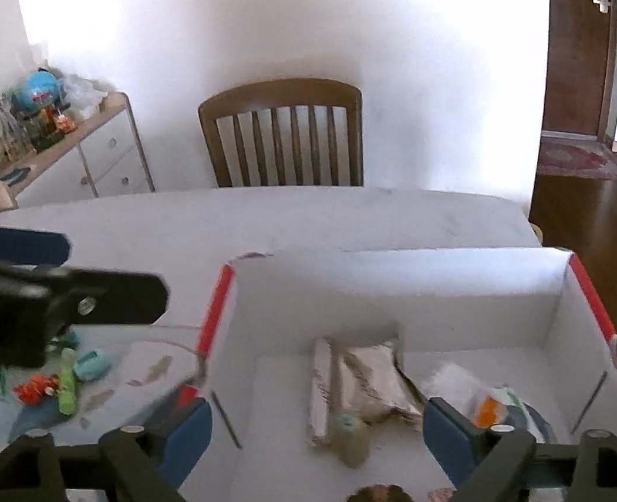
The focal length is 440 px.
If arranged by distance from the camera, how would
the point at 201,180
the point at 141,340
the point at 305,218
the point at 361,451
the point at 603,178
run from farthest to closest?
1. the point at 603,178
2. the point at 201,180
3. the point at 305,218
4. the point at 141,340
5. the point at 361,451

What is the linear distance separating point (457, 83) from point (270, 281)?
3.457ft

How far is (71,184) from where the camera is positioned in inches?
40.85

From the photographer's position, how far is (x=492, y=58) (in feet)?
3.57

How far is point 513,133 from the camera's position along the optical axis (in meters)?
1.20

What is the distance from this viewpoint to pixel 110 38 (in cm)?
118.3

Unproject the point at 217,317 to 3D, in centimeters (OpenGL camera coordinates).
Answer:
(-6.4, -4.6, -30.3)

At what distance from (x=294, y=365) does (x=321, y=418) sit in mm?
69

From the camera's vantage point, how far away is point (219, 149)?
4.025 feet

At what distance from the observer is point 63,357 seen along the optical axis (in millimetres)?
404

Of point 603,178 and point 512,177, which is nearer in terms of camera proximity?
point 512,177

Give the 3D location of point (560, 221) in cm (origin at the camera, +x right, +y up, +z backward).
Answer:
(116.7, 16.3, -180.7)

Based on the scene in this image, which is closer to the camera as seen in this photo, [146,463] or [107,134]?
[146,463]

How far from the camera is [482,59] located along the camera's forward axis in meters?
1.10

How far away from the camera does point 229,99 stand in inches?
45.02

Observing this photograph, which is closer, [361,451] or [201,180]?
[361,451]

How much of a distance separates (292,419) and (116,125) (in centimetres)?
120.2

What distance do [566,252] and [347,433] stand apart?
218 millimetres

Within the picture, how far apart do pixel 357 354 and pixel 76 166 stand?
1033 millimetres

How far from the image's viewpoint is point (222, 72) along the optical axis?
4.037ft

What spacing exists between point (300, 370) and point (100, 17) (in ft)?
4.32

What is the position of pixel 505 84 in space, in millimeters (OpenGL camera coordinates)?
(560, 495, -1124)

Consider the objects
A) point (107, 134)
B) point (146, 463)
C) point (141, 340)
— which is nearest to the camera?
point (146, 463)
